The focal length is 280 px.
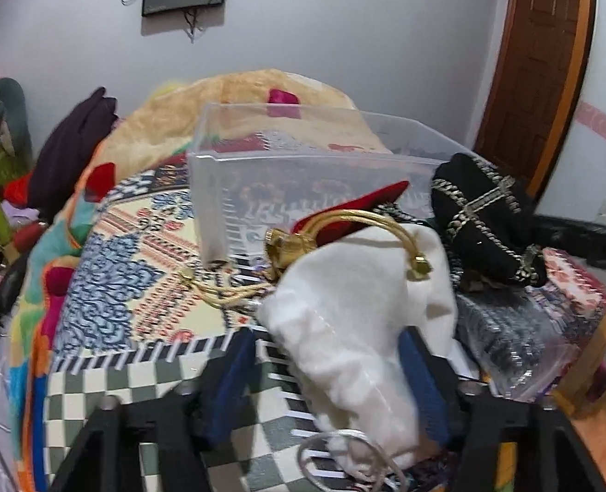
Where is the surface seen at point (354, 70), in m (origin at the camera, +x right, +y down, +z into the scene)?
(0.275, -1.029, 1.412)

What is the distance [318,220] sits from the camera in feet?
0.419

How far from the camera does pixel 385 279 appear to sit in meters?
0.112

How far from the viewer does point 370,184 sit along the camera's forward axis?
0.590 ft

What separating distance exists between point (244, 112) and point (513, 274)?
0.893ft

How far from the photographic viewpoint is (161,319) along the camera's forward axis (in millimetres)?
144

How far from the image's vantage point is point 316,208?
182 millimetres

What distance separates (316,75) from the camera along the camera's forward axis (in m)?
1.377

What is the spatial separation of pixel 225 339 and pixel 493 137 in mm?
2330

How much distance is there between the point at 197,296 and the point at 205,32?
4.797ft

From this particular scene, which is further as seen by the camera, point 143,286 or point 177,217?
point 177,217

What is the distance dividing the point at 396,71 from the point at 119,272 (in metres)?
1.848

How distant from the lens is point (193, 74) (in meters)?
1.173

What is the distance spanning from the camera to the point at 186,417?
0.063 m

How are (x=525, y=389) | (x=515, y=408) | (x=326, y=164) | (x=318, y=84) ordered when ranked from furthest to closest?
(x=318, y=84) → (x=326, y=164) → (x=525, y=389) → (x=515, y=408)

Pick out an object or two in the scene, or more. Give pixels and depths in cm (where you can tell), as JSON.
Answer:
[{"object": "clear plastic bin", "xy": [301, 179]}, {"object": "white drawstring pouch", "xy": [361, 313], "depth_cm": 10.4}]

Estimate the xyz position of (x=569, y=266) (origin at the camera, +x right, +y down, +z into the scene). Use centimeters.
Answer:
(33.5, 2.1, 23.9)

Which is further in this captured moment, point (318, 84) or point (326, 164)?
point (318, 84)
